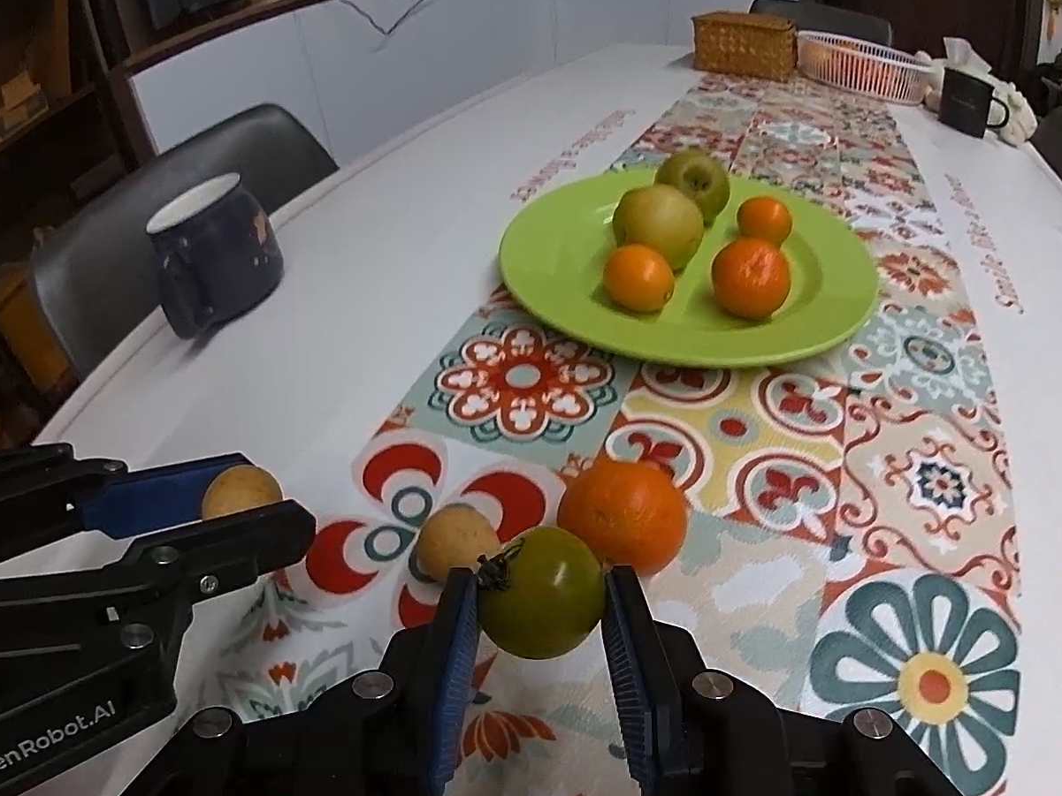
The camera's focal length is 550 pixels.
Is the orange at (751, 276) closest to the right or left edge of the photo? Right.
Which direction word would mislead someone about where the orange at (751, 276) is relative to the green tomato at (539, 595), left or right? Left.
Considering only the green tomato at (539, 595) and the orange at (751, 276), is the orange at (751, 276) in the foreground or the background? The background.
